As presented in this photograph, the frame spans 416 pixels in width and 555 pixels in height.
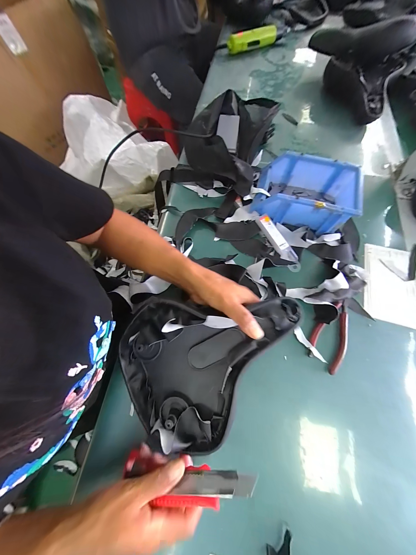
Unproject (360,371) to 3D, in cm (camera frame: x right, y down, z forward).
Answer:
(24.3, 14.9, 30.1)

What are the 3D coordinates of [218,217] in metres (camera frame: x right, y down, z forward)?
(0.022, -0.127, 0.400)

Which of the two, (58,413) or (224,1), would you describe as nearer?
(58,413)

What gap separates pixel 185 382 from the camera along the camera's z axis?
24.7 cm

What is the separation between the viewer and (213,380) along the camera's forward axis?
235 mm

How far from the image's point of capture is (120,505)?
0.183 meters

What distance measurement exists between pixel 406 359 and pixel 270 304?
0.263m

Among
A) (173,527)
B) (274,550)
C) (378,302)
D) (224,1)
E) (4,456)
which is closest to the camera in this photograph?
(4,456)

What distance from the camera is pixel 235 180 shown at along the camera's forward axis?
0.389 metres

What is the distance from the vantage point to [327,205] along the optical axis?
0.321 meters

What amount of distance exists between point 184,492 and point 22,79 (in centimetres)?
184.6

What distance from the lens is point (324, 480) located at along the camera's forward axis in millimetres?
253

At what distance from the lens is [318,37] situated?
586 mm

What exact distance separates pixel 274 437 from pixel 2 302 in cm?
35.5

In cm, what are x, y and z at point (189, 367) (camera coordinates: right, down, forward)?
(-2.4, 11.8, 24.7)

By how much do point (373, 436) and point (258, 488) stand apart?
0.177 meters

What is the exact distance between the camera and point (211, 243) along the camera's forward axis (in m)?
0.384

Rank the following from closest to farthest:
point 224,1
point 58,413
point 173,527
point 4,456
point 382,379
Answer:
point 4,456 → point 58,413 → point 173,527 → point 382,379 → point 224,1

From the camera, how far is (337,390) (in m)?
0.291

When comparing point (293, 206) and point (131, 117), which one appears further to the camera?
point (131, 117)

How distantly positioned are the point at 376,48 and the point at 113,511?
1061mm

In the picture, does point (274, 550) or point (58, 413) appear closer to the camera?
point (58, 413)

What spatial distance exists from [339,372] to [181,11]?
58.63 inches
